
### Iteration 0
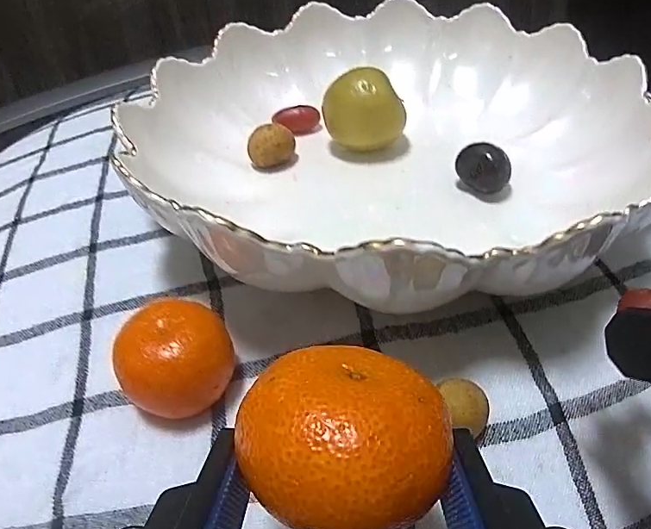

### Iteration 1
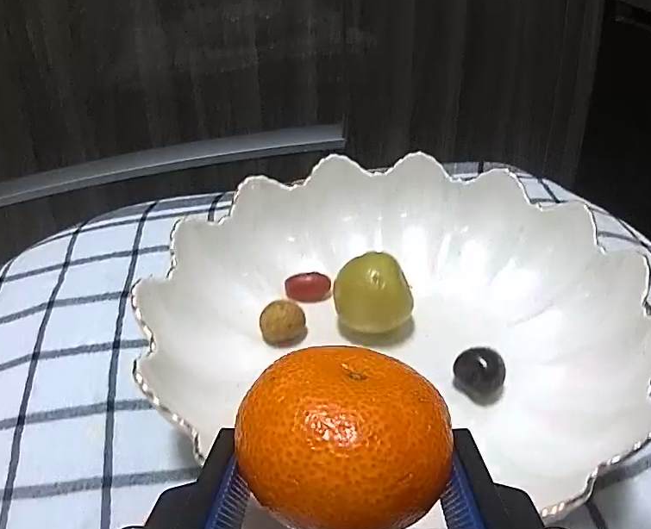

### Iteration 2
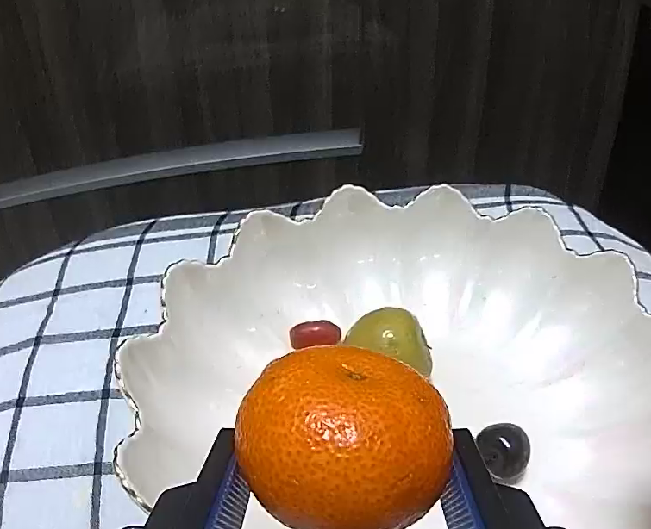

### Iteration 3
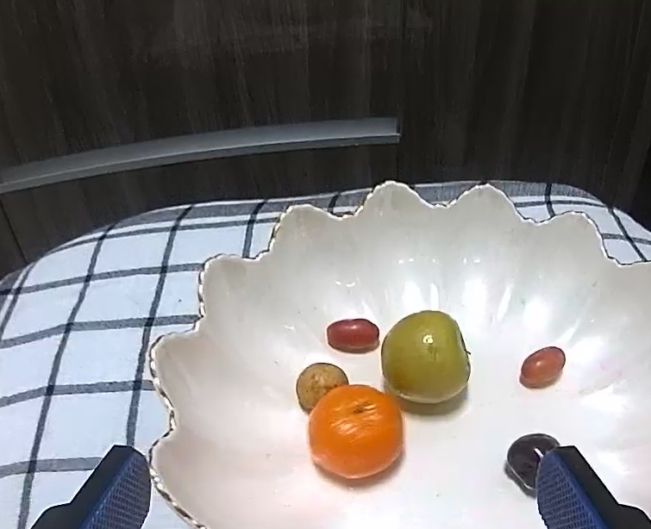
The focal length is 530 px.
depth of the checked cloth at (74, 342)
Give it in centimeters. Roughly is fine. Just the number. 32
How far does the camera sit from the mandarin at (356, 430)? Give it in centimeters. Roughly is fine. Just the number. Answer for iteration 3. 23
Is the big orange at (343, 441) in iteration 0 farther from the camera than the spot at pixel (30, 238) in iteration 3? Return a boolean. false
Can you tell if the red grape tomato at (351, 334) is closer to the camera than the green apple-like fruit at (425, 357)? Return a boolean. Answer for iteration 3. false
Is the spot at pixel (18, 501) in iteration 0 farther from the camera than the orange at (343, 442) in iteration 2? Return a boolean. true
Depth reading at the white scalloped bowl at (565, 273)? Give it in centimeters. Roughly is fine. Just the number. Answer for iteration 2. 30
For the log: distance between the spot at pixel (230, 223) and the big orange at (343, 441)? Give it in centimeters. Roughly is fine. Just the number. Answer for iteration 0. 9
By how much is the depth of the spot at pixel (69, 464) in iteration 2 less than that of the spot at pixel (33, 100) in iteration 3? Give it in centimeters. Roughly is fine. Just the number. 35
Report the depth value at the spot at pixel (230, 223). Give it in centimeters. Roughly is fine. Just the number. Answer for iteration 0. 16
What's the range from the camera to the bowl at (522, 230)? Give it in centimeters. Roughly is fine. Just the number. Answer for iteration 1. 35
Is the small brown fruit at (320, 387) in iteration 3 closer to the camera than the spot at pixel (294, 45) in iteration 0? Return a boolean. true
